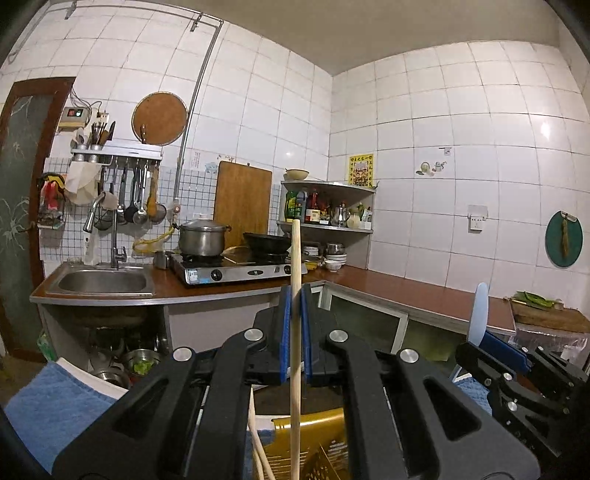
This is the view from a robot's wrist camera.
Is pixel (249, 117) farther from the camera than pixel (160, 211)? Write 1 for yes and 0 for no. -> 1
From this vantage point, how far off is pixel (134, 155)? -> 0.96m.
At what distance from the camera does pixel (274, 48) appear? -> 1.53m.
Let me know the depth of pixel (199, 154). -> 1.31m.
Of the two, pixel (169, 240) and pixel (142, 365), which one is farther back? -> Pixel (169, 240).
